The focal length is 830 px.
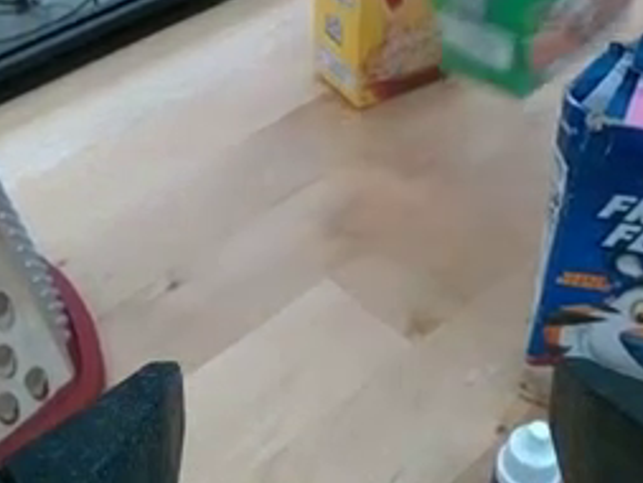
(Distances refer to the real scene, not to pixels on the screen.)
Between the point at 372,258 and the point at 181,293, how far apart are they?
0.078 metres

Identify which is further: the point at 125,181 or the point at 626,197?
the point at 125,181

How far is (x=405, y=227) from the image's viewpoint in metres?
0.349

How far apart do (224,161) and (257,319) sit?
98mm

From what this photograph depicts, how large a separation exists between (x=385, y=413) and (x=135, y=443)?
0.211 metres

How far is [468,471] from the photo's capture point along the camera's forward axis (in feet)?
0.881

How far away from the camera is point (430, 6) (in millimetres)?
389

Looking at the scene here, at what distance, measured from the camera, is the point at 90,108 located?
16.49 inches

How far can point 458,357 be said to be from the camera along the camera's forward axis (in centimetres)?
30.1

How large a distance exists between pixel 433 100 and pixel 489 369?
16.4 centimetres

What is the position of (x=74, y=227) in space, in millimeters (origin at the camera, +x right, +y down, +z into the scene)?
(-108, -6, 355)

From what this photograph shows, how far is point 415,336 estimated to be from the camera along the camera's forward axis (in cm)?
30.9

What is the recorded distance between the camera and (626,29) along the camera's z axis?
1.492ft

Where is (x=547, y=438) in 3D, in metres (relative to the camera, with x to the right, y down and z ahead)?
(0.062, 0.054, 0.228)

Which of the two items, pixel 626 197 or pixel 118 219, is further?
pixel 118 219

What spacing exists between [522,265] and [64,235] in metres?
0.193

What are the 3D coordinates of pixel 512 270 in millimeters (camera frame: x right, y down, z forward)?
(75, 12, 330)

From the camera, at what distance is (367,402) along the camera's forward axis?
0.288m

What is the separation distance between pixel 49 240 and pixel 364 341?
0.145 m

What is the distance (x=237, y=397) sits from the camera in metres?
0.291
